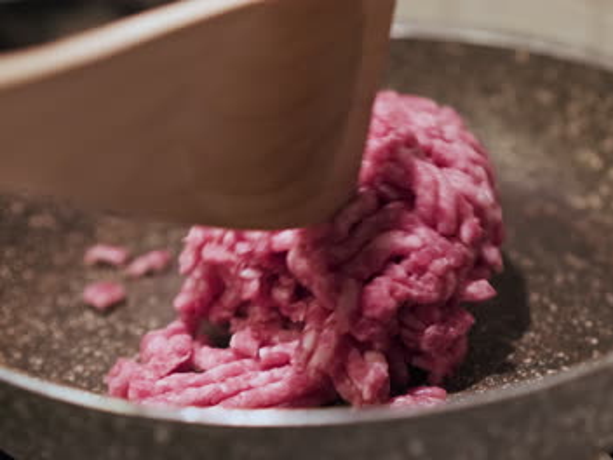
### Find the distance between the raw ground beef at (336, 284) and the camera. [centimeters] No need to be exact. Answer in a sentence.
In this image, the depth of the raw ground beef at (336, 284) is roughly 43 cm.

